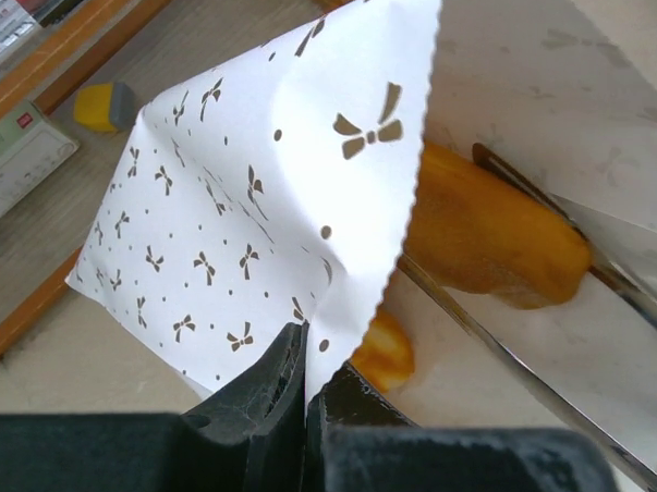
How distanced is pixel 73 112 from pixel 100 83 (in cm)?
4.2

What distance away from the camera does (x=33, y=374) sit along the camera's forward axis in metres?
0.437

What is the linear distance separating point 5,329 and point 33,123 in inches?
7.45

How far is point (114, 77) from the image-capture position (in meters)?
0.501

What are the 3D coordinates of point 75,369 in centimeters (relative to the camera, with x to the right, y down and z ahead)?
(-23.4, 11.4, 43.2)

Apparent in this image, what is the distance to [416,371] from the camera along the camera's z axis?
0.385m

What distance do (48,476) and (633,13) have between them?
56.1 centimetres

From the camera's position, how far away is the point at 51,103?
1.610ft

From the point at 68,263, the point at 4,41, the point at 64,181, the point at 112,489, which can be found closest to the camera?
the point at 112,489

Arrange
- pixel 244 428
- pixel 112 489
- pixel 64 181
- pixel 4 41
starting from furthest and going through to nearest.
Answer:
pixel 64 181 → pixel 4 41 → pixel 244 428 → pixel 112 489

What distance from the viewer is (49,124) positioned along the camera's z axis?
0.429 meters

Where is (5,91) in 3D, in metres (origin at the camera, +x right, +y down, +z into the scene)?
(-0.221, -0.106, 0.323)

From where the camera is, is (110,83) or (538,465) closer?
(538,465)

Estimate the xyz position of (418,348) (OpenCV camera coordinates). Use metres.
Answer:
(0.076, 0.086, 0.390)

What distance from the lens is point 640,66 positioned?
424mm

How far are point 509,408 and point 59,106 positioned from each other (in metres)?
0.526

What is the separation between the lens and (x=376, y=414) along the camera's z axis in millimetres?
78

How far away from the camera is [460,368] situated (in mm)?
381

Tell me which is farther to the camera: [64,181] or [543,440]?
[64,181]

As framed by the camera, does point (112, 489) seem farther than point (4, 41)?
No

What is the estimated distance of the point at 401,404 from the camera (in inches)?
15.00

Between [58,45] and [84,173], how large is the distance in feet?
0.590

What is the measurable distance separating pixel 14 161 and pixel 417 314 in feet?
1.275
